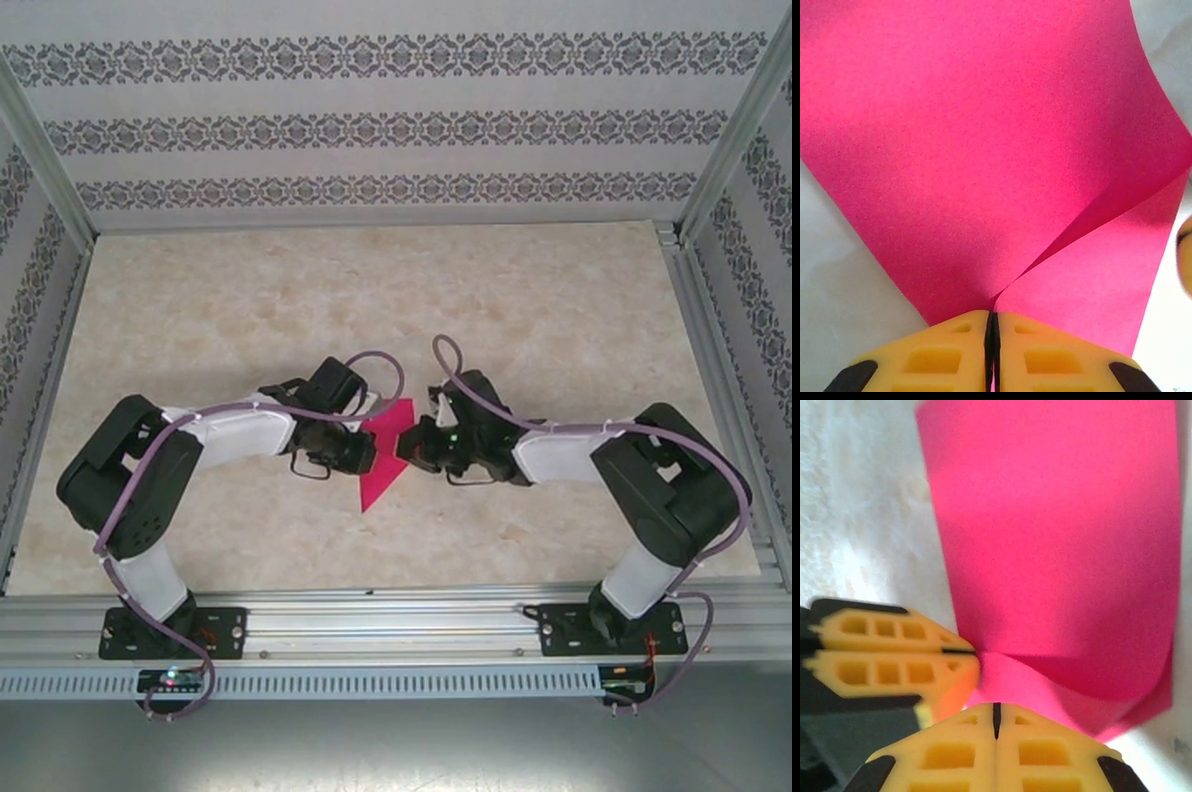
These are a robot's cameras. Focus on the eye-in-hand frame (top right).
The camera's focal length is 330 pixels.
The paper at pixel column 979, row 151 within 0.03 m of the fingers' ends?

no

